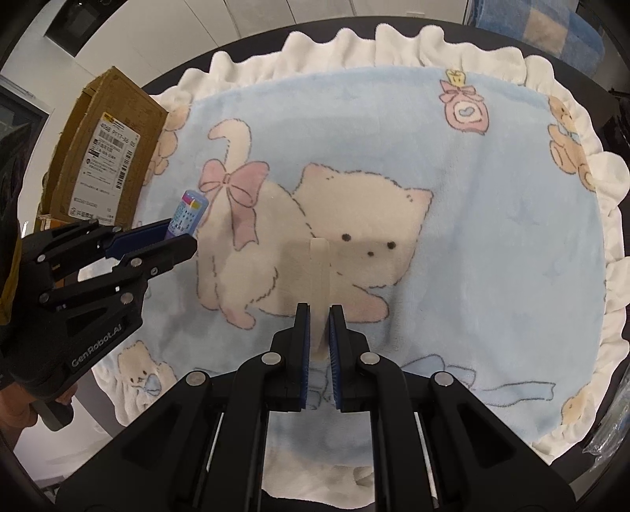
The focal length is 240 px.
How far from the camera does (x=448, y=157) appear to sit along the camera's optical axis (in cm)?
18.3

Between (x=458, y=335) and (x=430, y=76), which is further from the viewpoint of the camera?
(x=430, y=76)

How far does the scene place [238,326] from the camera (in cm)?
20.2

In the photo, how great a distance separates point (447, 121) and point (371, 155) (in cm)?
9.1

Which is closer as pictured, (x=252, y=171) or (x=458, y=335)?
(x=458, y=335)

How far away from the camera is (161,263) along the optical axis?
0.426 feet

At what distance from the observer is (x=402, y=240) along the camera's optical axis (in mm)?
183

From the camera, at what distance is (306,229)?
0.203 meters

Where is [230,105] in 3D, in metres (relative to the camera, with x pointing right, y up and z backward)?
(-0.106, 0.179, -0.249)

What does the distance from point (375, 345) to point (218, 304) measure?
144mm

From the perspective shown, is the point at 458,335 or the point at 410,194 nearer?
the point at 458,335

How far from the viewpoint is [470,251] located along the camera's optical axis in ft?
0.550

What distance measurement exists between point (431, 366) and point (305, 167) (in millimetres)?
202

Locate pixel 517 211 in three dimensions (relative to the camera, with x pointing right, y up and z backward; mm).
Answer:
(181, 34, -160)

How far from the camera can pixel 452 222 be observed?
0.175 m

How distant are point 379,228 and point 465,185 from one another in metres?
0.088

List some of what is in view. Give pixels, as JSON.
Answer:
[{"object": "box", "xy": [110, 146]}, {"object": "flat cream stick", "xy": [318, 272]}]

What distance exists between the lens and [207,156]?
243 millimetres
